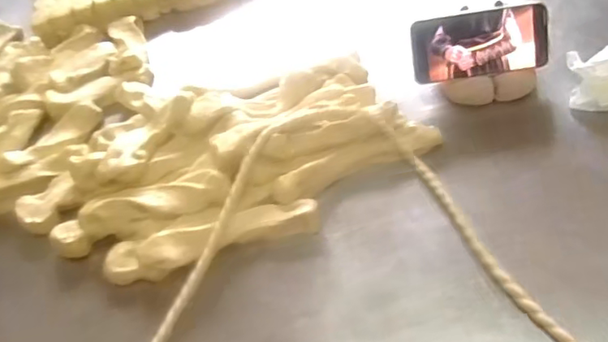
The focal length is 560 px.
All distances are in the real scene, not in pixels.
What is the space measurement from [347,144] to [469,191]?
0.450 feet

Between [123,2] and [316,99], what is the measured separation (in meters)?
0.355

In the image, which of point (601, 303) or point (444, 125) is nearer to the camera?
point (601, 303)

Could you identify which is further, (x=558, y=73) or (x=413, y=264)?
(x=558, y=73)

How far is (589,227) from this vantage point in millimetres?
514

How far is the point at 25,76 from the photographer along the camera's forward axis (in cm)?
75.4

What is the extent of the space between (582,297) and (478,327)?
0.326 feet

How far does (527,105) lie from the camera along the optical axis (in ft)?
2.055

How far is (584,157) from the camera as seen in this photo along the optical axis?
1.864 feet

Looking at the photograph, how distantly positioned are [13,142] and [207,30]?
0.299 m

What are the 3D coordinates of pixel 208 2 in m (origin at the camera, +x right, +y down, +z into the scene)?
(-0.138, -0.249, 0.845)

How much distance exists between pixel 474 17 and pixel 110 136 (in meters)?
0.423

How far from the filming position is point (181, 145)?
0.651 metres

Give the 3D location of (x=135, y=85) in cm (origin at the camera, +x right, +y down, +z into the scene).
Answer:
(-20.1, -10.5, 70.7)

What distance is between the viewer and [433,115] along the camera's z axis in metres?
0.639

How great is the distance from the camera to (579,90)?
0.612m

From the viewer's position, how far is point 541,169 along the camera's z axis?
0.568 m

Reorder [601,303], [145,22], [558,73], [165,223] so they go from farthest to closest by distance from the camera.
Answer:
[145,22]
[558,73]
[165,223]
[601,303]

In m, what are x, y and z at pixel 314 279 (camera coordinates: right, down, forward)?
(0.011, 0.099, 0.523)

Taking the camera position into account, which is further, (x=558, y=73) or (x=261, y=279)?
(x=558, y=73)

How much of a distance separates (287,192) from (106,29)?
1.371 ft

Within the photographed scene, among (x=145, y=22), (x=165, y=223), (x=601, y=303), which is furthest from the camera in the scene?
(x=145, y=22)

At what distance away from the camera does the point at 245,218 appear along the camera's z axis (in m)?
0.555
